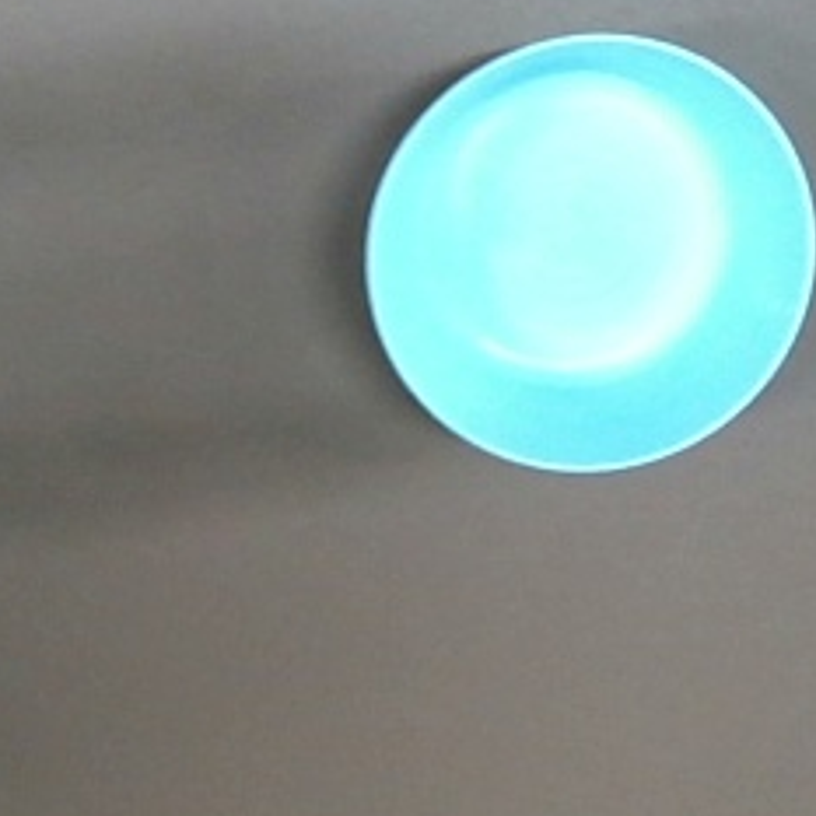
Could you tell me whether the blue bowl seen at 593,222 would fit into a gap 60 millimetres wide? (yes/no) No.
